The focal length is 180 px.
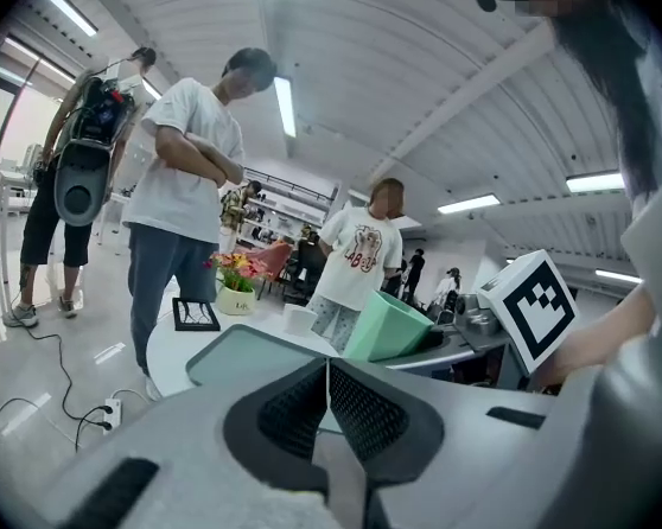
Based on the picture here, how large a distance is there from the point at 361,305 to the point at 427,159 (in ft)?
8.551

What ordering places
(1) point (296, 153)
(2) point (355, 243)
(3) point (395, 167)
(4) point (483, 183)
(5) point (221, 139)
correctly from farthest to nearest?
(1) point (296, 153)
(3) point (395, 167)
(4) point (483, 183)
(2) point (355, 243)
(5) point (221, 139)

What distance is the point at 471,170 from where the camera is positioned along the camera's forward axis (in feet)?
6.903

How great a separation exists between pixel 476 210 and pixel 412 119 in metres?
2.087

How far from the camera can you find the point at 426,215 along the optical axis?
4224 millimetres

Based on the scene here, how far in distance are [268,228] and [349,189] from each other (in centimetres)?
216.5

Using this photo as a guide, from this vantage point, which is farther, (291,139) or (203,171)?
(291,139)

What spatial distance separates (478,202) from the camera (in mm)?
2152

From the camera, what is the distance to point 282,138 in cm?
311.8

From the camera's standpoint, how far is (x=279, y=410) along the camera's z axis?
62mm

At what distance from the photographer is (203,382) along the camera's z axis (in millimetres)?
230

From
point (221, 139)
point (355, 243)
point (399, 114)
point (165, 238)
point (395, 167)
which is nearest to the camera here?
point (165, 238)

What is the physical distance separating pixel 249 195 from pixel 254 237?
4.607 feet

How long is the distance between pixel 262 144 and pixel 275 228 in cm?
202.6

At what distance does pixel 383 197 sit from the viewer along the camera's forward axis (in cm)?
108.7

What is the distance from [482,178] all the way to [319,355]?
326.7 centimetres

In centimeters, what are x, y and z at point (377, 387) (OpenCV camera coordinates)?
(2.1, 5.5, 7.0)

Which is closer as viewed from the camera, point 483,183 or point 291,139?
point 483,183

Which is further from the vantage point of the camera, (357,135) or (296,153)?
(296,153)

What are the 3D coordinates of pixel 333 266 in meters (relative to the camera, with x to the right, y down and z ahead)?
(0.019, 0.011, 1.137)

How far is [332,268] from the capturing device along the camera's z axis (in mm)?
1137

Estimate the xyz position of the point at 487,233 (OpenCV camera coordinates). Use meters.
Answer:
(3.584, -0.754, 3.367)

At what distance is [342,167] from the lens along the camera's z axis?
3.624m
